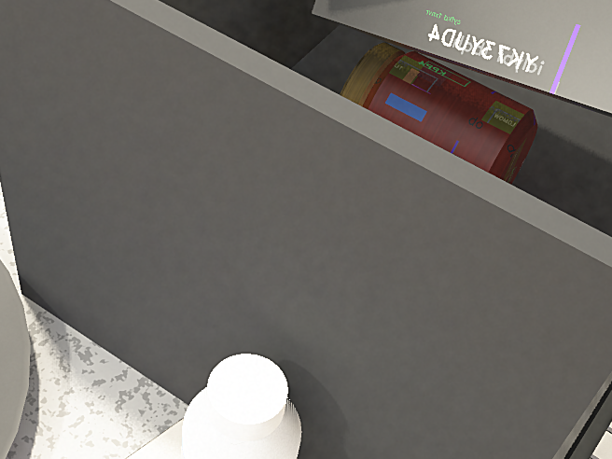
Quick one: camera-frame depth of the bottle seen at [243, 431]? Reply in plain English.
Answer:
350mm.
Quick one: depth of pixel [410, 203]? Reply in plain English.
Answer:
285mm.
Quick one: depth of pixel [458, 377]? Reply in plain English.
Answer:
326mm.
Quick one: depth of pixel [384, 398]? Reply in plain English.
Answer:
360mm.
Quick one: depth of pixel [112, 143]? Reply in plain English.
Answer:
356mm.
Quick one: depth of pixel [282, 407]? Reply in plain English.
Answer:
352mm.
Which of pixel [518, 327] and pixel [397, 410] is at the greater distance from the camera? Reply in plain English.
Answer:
It would be pixel [397, 410].
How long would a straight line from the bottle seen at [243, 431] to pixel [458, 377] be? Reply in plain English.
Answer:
83mm
